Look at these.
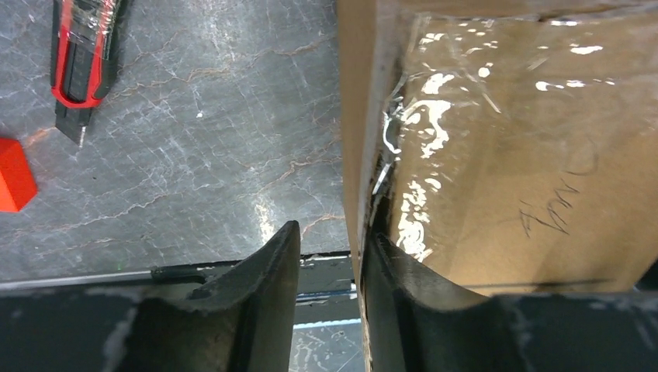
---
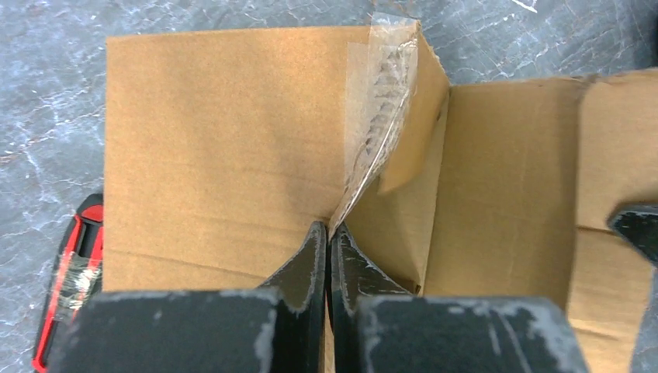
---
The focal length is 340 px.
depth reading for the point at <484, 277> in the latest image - 18 centimeters
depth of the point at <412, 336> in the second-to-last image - 6 centimeters
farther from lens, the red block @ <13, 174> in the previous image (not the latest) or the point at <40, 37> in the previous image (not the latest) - The red block @ <13, 174> in the previous image (not the latest)
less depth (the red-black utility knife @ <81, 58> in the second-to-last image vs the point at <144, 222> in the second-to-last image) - The red-black utility knife @ <81, 58> in the second-to-last image
